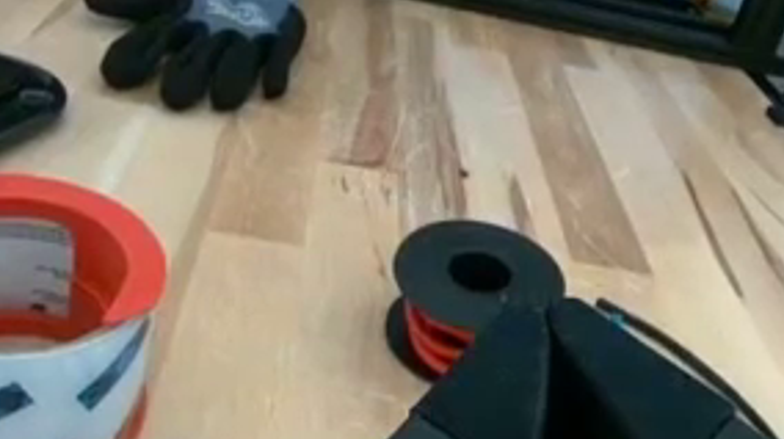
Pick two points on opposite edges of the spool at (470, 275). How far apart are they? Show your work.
Physical size ≈ 7.0 cm
Edge pixels: (388, 330), (529, 238)
Size in pixels = √((529 − 388)² + (330 − 238)²) = 168 px
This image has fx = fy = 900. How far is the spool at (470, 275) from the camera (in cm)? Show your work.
Depth = focal length × physical size / size in pixels = 900 × 7.0 / 168 = 37.5 cm
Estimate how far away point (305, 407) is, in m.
0.320
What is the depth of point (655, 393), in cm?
7.7
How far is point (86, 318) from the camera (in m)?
0.308
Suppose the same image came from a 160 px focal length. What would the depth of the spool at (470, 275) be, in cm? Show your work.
Depth = focal length × physical size / size in pixels = 160 × 7.0 / 168 = 6.7 cm
